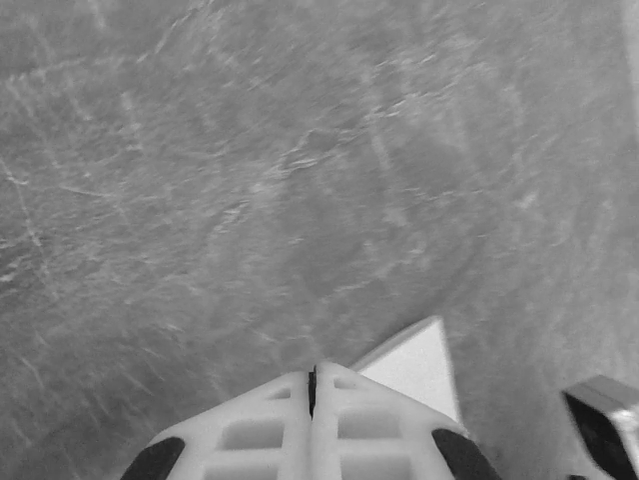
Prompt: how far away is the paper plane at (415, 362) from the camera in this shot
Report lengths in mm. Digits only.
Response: 166

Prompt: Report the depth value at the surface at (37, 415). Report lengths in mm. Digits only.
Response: 86

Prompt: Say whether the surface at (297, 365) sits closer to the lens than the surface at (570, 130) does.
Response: Yep.

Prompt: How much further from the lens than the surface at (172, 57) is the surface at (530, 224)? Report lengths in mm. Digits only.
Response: 148

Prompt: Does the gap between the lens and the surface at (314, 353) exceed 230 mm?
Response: Nope.

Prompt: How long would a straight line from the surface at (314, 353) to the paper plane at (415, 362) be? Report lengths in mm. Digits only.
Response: 54

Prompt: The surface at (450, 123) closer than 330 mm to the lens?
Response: Yep.

